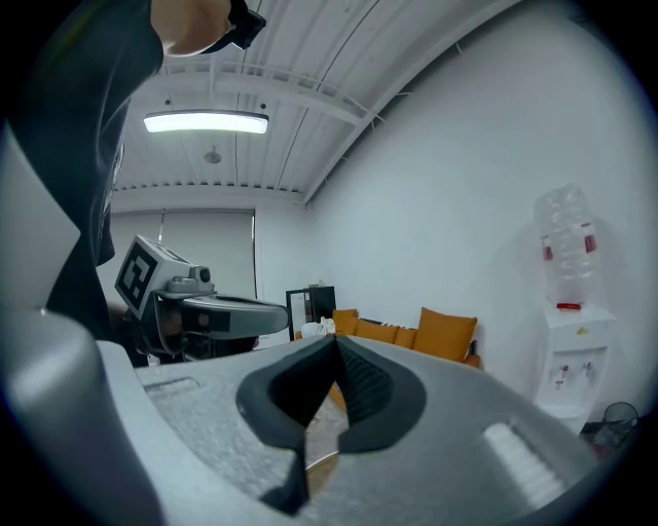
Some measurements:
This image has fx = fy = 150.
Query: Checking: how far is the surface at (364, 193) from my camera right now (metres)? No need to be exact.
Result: 1.8 metres
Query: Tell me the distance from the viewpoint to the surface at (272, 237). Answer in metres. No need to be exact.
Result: 3.0 metres
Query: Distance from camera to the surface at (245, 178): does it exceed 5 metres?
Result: no
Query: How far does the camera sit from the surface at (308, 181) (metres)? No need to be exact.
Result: 2.9 metres
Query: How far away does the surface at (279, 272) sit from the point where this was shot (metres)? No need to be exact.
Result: 3.0 metres
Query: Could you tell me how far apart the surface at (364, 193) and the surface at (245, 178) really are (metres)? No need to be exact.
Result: 2.2 metres
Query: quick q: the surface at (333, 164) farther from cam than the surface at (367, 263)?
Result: yes
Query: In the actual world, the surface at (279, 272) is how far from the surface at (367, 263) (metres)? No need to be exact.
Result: 1.9 metres
